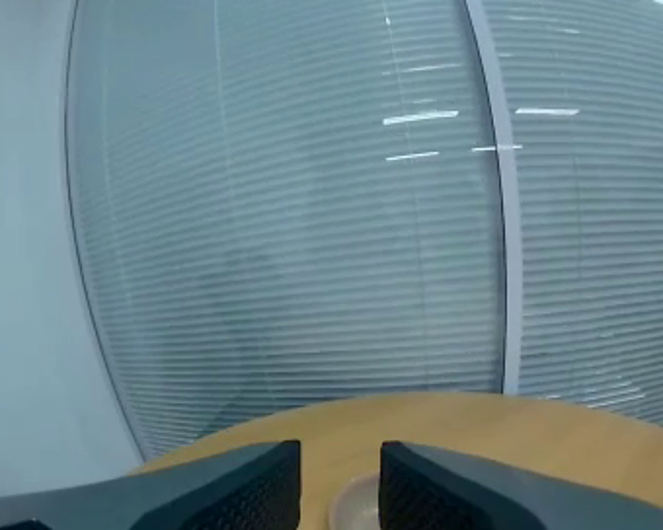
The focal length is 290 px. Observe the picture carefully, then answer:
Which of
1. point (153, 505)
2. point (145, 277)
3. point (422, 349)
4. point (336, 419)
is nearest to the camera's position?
point (153, 505)

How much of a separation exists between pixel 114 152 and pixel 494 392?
3.423 feet

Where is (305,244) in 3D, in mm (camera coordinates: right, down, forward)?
(-51, -40, 568)

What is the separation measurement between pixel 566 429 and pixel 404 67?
65.1 centimetres

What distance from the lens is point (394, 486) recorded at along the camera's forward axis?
8.4 centimetres

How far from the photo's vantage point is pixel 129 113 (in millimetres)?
611

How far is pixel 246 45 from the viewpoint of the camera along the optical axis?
1.768 ft

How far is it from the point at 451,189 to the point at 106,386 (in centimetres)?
102.6

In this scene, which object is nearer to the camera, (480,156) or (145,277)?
(480,156)

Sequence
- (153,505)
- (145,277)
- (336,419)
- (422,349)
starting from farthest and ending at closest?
(145,277)
(422,349)
(336,419)
(153,505)

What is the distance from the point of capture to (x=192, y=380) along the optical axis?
0.670m

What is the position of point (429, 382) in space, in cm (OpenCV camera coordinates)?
(20.1, 24.1, 54.9)

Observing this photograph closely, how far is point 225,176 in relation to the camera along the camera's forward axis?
0.583 m

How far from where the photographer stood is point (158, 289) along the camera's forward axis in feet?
2.138

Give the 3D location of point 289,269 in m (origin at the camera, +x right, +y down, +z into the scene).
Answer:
(-0.083, 0.009, 0.580)

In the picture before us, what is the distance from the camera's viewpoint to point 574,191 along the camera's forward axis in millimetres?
441

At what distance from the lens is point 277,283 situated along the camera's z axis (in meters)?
0.589

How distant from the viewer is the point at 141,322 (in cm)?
67.8

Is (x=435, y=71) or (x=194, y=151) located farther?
(x=194, y=151)

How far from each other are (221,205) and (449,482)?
0.617 meters

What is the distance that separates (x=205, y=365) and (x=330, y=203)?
1.561 ft

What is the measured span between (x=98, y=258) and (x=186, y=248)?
311mm
